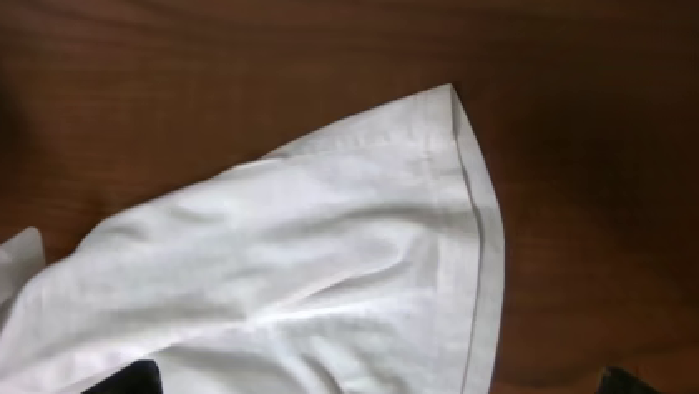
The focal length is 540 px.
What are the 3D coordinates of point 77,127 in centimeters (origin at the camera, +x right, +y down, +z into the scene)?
(-17.3, -4.4, 35.2)

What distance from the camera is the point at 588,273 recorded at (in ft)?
0.894

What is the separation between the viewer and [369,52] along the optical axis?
12.91 inches

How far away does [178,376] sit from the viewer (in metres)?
0.297

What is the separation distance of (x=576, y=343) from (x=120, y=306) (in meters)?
0.244

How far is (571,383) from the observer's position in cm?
26.1

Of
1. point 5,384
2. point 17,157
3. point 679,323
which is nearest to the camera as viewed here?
point 679,323

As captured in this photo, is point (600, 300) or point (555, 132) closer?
point (600, 300)

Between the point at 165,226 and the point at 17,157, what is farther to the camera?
the point at 17,157

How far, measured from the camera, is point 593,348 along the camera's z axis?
263mm

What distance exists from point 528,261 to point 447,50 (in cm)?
13.2

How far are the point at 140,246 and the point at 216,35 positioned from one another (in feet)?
0.463

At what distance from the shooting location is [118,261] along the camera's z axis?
0.308 meters

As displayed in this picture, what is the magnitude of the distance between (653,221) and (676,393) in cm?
8.6

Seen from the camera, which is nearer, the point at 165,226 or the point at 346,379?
the point at 346,379

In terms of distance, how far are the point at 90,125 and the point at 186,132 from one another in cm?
6.6

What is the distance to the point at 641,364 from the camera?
257 millimetres

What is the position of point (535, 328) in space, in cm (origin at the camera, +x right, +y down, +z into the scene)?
(9.6, 6.8, 27.1)

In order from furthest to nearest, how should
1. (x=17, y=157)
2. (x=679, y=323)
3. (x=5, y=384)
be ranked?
(x=17, y=157), (x=5, y=384), (x=679, y=323)

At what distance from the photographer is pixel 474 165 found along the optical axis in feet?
0.967

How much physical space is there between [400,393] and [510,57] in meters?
0.198

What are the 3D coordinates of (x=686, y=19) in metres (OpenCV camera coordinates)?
(0.192, -0.101, 0.297)

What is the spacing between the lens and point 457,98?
30.9cm
